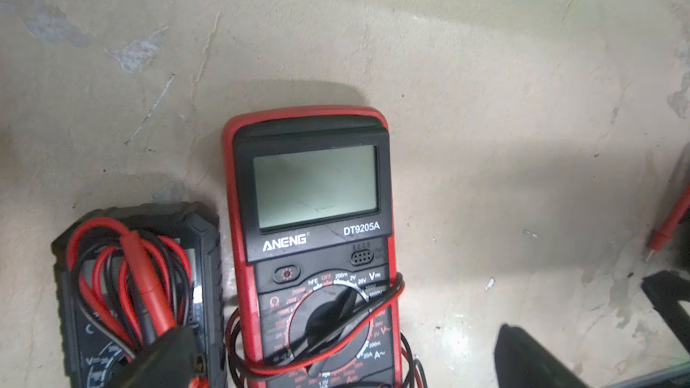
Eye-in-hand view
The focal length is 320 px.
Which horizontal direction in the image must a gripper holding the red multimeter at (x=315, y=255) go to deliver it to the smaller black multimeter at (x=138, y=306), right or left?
Left
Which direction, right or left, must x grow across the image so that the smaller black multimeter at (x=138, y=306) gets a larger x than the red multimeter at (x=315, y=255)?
Left
